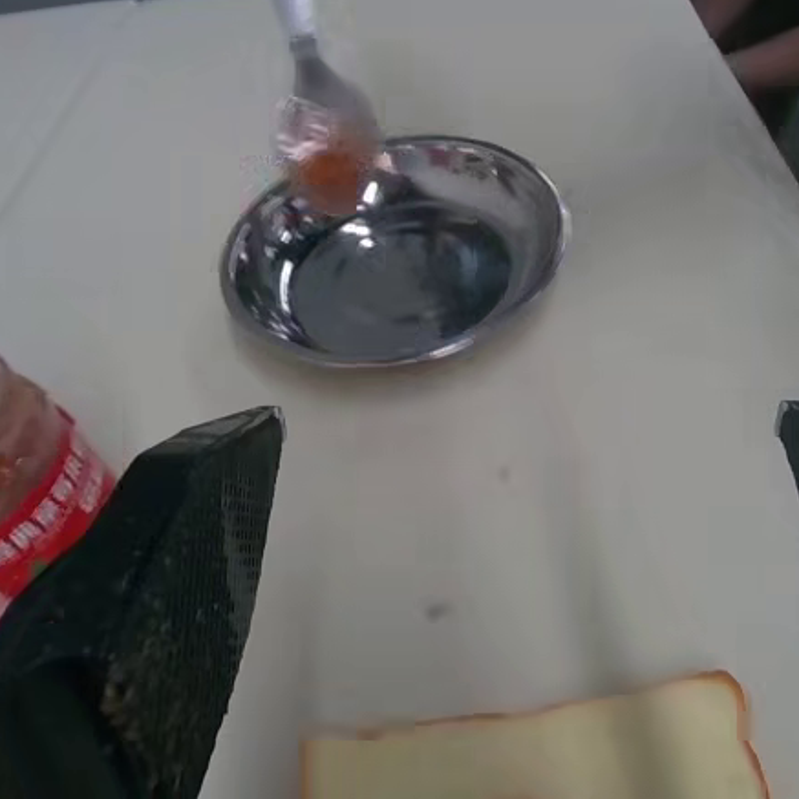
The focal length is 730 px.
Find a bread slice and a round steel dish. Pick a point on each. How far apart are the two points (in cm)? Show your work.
Bread slice: pixel (670, 739), depth ≈ 17.5 cm
Round steel dish: pixel (450, 242), depth ≈ 31.4 cm
Difference across the image ≈ 15.6 cm
Depth difference = 31.4 - 17.5 = 13.9 cm
Total distance = √(difference across the image² + depth difference²) = √(15.6² + 13.9²) = 20.9 cm
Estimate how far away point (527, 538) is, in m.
0.22
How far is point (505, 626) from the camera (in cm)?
20.6
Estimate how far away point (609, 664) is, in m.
0.20
